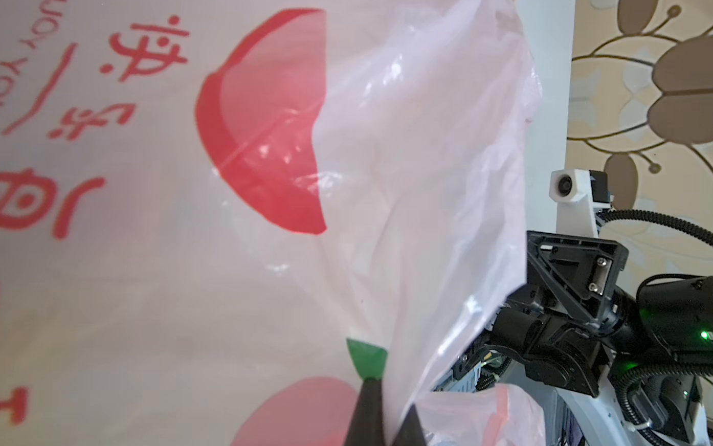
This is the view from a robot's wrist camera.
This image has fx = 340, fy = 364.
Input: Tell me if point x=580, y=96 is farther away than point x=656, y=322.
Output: Yes
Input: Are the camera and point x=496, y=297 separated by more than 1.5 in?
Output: Yes
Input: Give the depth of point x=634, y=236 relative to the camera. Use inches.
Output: 23.6 in
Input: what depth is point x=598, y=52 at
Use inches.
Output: 23.2 in
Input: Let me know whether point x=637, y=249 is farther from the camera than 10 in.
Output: Yes
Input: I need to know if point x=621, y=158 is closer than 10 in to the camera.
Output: No
